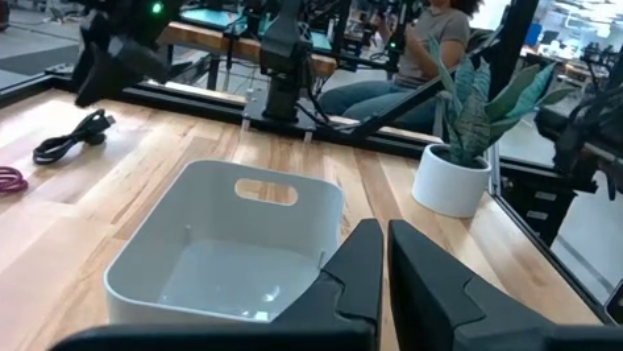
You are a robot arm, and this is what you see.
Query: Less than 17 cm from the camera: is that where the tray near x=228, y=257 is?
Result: no
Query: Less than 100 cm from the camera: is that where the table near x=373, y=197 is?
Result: yes
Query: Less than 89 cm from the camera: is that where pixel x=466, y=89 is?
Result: yes
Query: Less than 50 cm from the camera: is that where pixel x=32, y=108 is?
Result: no
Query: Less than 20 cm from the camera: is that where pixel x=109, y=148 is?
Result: no
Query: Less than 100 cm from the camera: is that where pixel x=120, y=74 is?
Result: yes
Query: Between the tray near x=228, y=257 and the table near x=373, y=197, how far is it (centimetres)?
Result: about 25.1 cm
